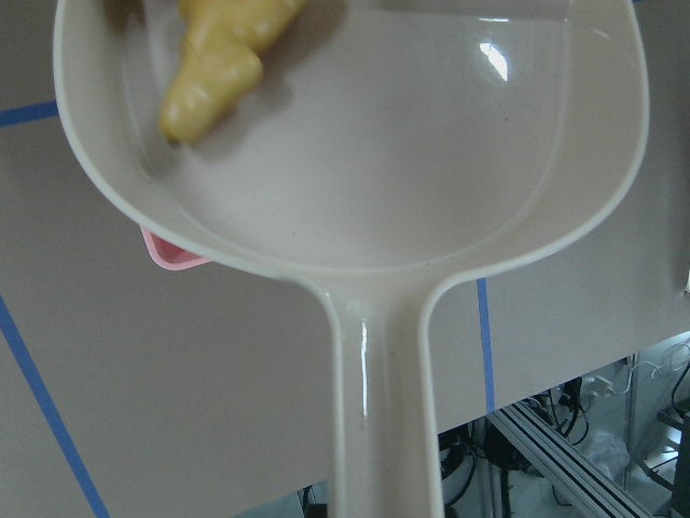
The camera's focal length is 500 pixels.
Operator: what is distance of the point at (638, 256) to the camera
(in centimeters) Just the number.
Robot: 56.3
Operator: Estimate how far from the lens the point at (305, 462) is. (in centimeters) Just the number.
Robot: 50.4
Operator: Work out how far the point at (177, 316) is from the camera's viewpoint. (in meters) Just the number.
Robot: 0.411
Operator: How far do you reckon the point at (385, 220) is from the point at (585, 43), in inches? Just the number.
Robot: 4.3
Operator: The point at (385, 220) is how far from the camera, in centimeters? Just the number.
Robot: 19.9
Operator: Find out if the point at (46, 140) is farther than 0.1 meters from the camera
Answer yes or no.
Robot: Yes.
